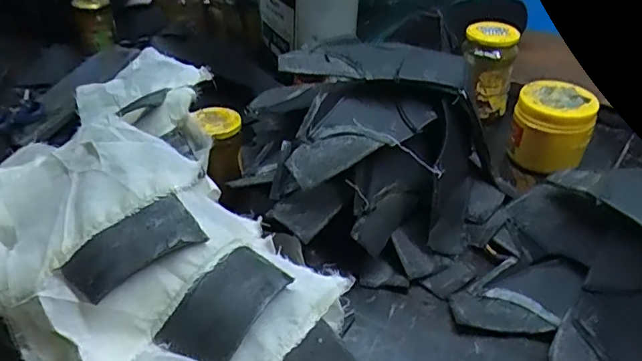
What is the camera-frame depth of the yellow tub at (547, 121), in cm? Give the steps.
Opposite edges: (552, 79), (552, 173)
Actual size across the view ≈ 12.0 cm
Apparent size = 173 - 79 = 94 px
Focal length ≈ 530 px
Distance = focal length × actual size / apparent size = 530 × 12.0 / 94 = 67.7 cm
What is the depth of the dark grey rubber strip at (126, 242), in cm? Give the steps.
Opposite edges: (69, 284), (190, 214)
Actual size across the view ≈ 11.8 cm
Apparent size = √((190 - 69)² + (284 - 214)²) = 140 px
Distance = focal length × actual size / apparent size = 530 × 11.8 / 140 = 44.7 cm
